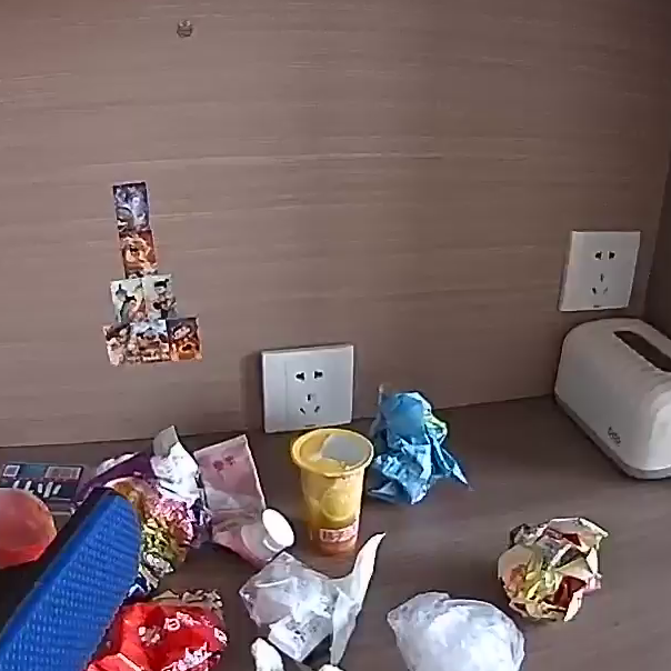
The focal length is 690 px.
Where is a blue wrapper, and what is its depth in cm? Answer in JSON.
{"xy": [413, 460], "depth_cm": 52.0}
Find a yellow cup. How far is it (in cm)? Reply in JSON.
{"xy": [333, 460], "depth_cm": 45.6}
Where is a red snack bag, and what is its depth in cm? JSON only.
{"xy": [160, 651], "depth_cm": 32.5}
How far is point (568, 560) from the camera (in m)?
0.428
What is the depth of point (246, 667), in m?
0.378
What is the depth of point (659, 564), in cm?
48.6
